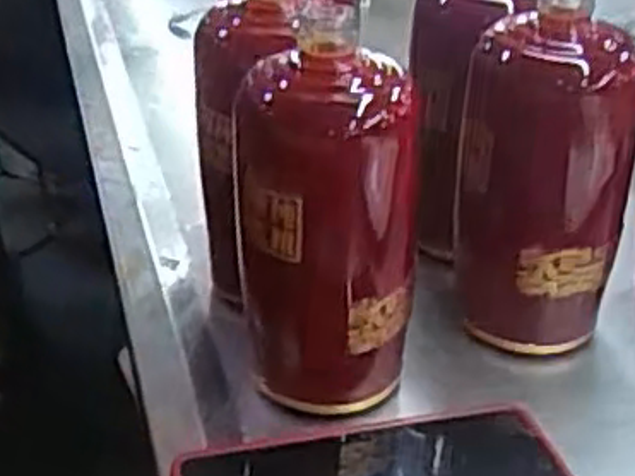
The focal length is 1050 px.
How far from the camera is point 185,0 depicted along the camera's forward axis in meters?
1.245

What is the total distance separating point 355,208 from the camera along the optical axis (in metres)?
0.561

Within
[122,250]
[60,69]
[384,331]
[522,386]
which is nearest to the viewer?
[384,331]

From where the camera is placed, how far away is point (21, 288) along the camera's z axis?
192.3cm

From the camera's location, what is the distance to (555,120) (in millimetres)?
514

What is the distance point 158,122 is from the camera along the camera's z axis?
139.5cm

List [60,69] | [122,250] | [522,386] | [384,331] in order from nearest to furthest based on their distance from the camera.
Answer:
[384,331]
[522,386]
[122,250]
[60,69]

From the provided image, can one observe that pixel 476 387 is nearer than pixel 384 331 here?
No

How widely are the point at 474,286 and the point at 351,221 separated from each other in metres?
0.097

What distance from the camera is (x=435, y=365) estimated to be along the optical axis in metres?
0.570

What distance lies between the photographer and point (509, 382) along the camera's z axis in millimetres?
561

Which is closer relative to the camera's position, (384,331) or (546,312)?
(384,331)

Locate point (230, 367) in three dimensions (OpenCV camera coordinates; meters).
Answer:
(-0.045, 0.065, 0.537)

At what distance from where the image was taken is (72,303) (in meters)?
1.906

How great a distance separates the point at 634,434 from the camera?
51.7cm

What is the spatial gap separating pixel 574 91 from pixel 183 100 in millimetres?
914

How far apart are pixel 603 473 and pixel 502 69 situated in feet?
0.639

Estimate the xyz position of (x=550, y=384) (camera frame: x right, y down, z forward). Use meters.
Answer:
(0.120, 0.075, 0.554)

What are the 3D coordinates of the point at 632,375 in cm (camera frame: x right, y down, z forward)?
(16.1, 7.0, 55.4)

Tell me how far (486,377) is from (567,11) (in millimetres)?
195

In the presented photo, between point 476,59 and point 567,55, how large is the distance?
53 millimetres

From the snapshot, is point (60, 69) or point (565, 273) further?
point (60, 69)

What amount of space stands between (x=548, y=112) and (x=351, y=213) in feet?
0.381
